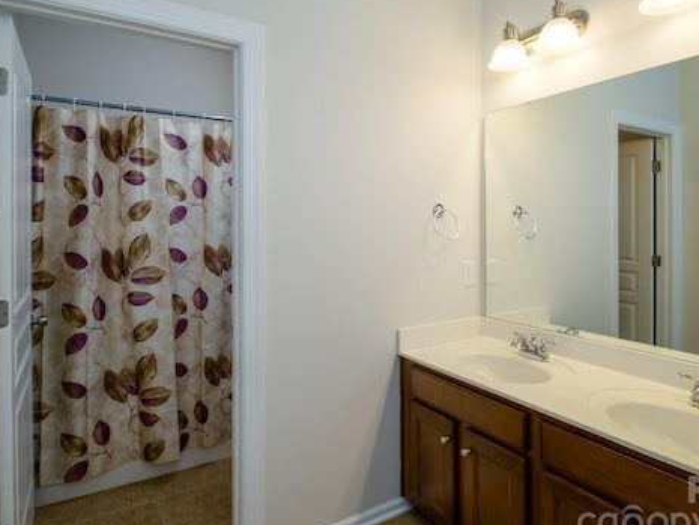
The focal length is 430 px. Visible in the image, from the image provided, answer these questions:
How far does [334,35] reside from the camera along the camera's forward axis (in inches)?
69.8

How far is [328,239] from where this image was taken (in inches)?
71.7

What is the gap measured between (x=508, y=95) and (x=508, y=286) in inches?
37.3

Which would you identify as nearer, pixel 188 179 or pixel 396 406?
pixel 396 406

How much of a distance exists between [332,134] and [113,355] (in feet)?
5.52

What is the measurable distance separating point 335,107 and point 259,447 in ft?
4.58

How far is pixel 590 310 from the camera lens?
6.02 feet

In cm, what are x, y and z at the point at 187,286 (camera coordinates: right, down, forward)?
(-95, 13, 257)

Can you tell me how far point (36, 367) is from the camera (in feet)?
7.30

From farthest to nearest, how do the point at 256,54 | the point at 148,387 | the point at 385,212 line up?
the point at 148,387 > the point at 385,212 > the point at 256,54

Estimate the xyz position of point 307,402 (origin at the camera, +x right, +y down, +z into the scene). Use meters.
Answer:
(-0.17, 0.57, 1.83)

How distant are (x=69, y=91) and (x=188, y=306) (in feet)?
4.60

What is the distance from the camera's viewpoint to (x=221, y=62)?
9.38ft

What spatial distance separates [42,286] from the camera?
2227 millimetres

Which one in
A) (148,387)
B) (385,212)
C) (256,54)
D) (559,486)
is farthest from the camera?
(148,387)

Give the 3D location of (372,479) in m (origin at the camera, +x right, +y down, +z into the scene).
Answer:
(0.11, 0.98, 2.03)

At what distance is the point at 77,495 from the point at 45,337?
2.74 feet

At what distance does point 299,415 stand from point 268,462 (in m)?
0.21

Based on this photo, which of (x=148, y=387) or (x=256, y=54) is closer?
(x=256, y=54)

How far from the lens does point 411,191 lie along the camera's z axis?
2.01 meters

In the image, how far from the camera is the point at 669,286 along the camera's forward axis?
160 cm

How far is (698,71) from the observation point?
4.68ft
